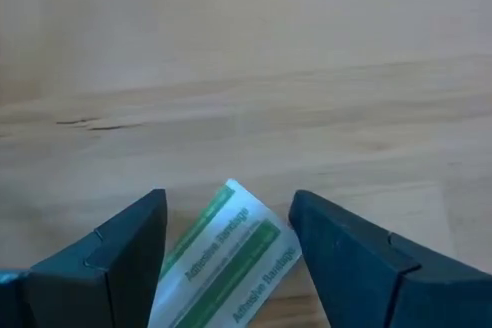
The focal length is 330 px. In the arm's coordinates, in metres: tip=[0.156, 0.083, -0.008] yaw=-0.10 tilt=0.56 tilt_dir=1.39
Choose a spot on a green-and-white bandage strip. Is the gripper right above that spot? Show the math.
Green-and-white bandage strip: pixel (231, 258)
Where the gripper would land: (238, 207)
Offset right in the picture ~ -0.002 m
Offset up in the picture ~ -0.015 m
Picture right, in the arm's axes = (cos(yaw), sin(yaw)) = (cos(-0.10), sin(-0.10)) = (0.995, -0.100)
Picture up, in the arm's axes = (-sin(yaw), cos(yaw)) = (0.100, 0.995)
Move = offset right * picture right + offset up * picture up = -0.002 * (0.995, -0.100) + (-0.015) * (0.100, 0.995) = (-0.003, -0.015) m
New position = tip + move = (0.156, 0.083) + (-0.003, -0.015) = (0.153, 0.068) m
Length of the move = sqrt((-0.003)**2 + (-0.015)**2) = 0.015 m
Lined up (within 0.02 m)? 0.015 < 0.02, so yes
